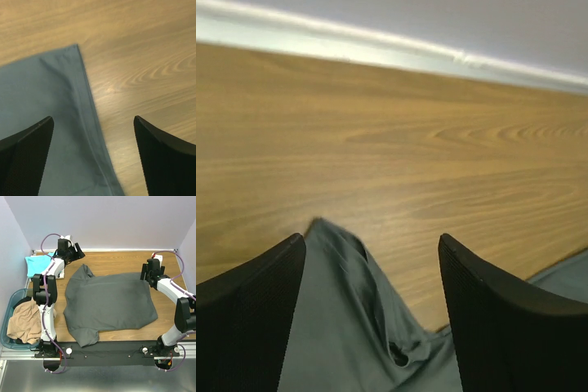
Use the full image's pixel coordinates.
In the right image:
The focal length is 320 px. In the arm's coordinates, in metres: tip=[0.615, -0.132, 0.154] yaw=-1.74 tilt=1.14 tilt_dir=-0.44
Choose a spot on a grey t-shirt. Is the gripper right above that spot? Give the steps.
Grey t-shirt: at (332, 326)
Where the gripper would land: (302, 249)
Error right in the image ≈ 0.028 m
Error up in the image ≈ -0.060 m
Image right, in the arm's axes = (cos(yaw), sin(yaw)) = (cos(-1.74), sin(-1.74)) = (-0.168, -0.986)
Image up, in the arm's axes = (-sin(yaw), cos(yaw)) = (0.986, -0.168)
Move = error right × image right + error up × image up = 0.028 × (-0.168, -0.986) + (-0.060) × (0.986, -0.168) = (-0.064, -0.018) m
Goal = tip + move = (0.615, -0.132) + (-0.064, -0.018) = (0.551, -0.150) m
Distance to move = √((-0.064)² + (-0.018)²) = 0.066 m
Lined up (within 0.02 m)? 0.066 ≥ 0.02, so no
